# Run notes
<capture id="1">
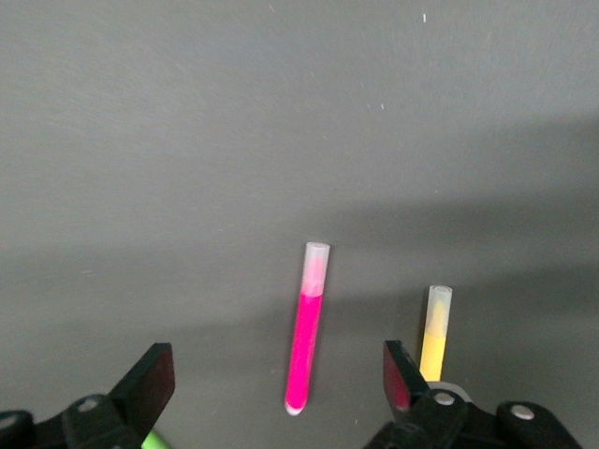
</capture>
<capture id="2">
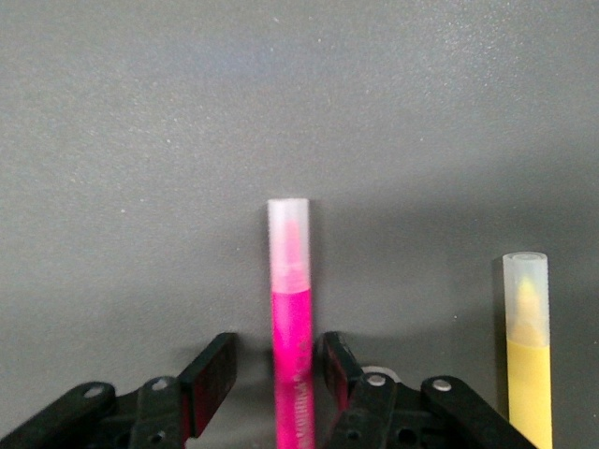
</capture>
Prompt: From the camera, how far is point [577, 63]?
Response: 137 mm.

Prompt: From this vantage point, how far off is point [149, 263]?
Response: 148 mm.

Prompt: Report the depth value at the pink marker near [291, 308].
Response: 140 mm.

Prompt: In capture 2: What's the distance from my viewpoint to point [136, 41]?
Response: 136 mm.

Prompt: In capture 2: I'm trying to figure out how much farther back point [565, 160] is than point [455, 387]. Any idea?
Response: 33 mm.

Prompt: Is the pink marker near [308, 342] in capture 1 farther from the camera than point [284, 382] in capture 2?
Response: Yes.

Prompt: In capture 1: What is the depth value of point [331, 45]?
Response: 229 mm.

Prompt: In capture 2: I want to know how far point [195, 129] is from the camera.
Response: 140 mm.

